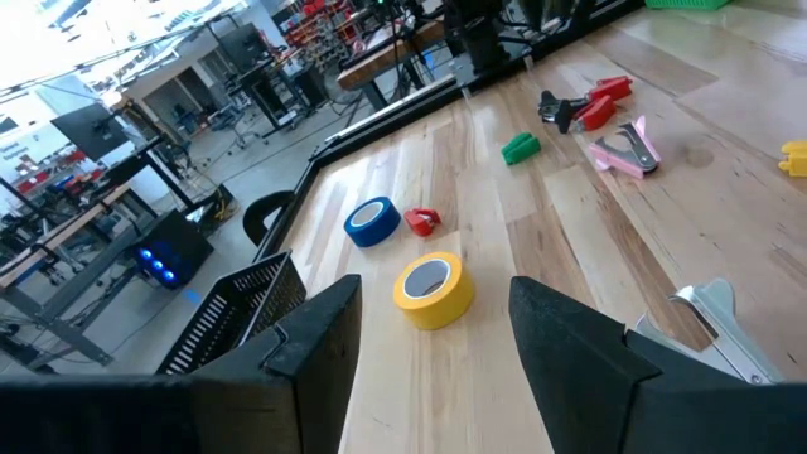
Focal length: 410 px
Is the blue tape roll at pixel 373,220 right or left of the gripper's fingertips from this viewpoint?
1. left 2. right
1
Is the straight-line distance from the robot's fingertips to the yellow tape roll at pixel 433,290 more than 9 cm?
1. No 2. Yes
2
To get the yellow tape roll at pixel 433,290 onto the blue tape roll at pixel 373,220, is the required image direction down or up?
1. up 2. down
1
